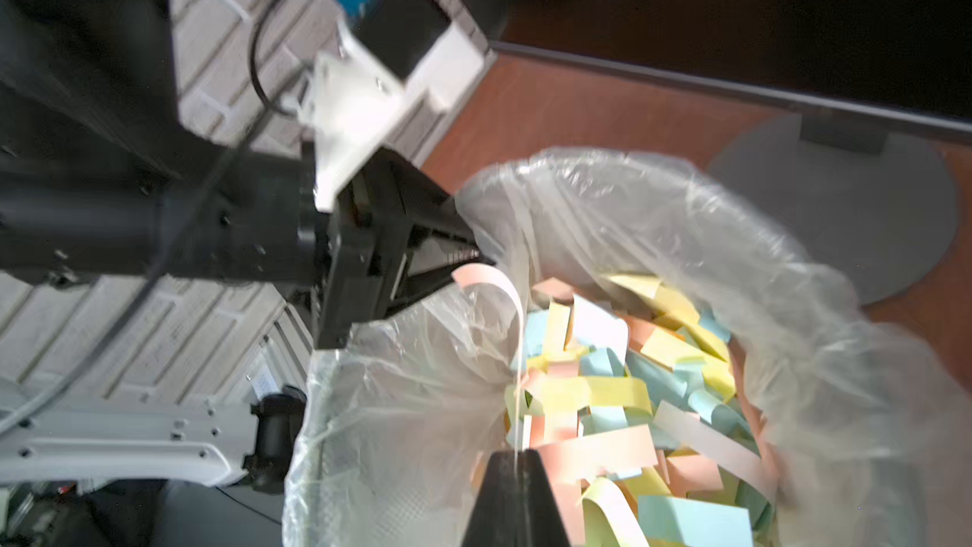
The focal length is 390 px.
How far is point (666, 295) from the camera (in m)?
0.23
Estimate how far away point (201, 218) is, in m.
0.15
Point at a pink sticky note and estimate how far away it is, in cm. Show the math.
Position in the image: (693, 470)
Edge pixels: (669, 477), (718, 472)
Size in pixels = √((718 - 669)² + (477 - 472)²) = 49 px
Physical size ≈ 2.7 cm
Depth = focal length × physical size / size in pixels = 390 × 2.7 / 49 = 21.5 cm
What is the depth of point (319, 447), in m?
0.20
